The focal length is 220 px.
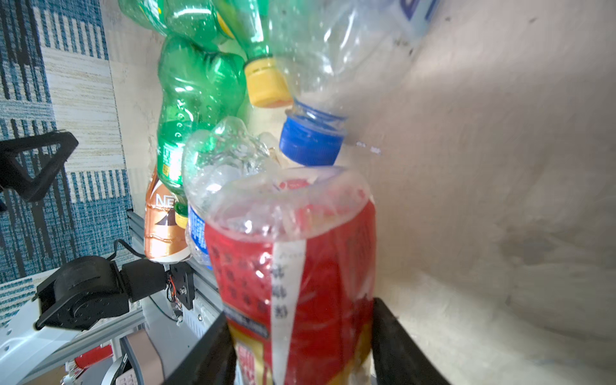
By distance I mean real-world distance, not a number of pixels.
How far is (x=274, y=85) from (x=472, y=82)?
0.296 ft

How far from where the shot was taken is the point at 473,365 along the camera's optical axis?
107mm

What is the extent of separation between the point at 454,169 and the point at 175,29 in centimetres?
21.3

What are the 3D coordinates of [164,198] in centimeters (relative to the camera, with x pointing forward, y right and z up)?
(23.2, -14.9, -0.9)

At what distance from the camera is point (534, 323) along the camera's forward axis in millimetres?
90

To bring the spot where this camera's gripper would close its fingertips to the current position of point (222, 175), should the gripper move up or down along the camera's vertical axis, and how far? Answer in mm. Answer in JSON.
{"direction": "up", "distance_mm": 58}

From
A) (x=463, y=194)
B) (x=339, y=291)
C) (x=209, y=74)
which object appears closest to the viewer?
(x=339, y=291)

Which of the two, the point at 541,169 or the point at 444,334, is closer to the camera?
the point at 541,169

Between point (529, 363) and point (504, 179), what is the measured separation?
2.96 inches

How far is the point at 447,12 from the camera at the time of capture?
0.094 m

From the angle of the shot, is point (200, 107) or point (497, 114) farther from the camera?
point (200, 107)

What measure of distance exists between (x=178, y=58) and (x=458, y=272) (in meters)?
0.204

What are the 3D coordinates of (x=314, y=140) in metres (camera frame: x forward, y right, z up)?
(0.101, 0.005, 0.022)

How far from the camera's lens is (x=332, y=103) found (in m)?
0.088

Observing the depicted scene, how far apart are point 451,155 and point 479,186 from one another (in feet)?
0.056

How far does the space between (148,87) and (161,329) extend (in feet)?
1.662

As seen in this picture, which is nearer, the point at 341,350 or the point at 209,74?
the point at 341,350

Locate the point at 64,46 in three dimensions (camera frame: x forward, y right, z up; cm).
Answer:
(48.2, -53.3, 30.1)

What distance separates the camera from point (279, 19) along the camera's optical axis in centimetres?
8.4

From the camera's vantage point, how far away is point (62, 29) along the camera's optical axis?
47.5 cm

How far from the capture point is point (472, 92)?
0.303ft

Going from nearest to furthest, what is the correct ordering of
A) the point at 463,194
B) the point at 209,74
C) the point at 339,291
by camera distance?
the point at 339,291
the point at 463,194
the point at 209,74

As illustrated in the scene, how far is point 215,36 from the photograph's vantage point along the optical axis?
0.557 ft

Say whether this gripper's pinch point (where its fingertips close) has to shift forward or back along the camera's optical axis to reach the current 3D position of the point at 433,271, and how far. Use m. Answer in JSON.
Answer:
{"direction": "forward", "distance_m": 0.018}

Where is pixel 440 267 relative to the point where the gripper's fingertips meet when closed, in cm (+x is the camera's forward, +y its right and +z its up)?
(1.6, 7.1, 1.4)

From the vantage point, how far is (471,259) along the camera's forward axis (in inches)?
3.98

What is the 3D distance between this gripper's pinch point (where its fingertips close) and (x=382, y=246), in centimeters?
6.2
